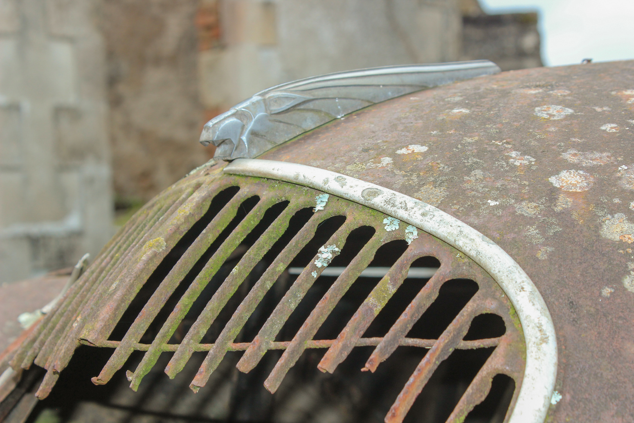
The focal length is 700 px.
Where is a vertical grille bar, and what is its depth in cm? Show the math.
Pixel: (170, 286)
Endpoints: (96, 382), (243, 189)
Size in the image = sqrt((243 - 96)^2 + (382 - 189)^2) = 243 px
True size: about 17.8 cm
Depth = focal length * true size / size in the image = 700 * 17.8 / 243 = 51.3 cm
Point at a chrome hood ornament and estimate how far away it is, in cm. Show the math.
Pixel: (322, 103)
Endpoints: (200, 139), (492, 63)
Size in the image = sqrt((492 - 200)^2 + (139 - 63)^2) = 302 px
True size: about 26.6 cm
Depth = focal length * true size / size in the image = 700 * 26.6 / 302 = 61.7 cm
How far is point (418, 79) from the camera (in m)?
0.689
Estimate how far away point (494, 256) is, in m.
0.442
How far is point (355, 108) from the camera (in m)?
0.655
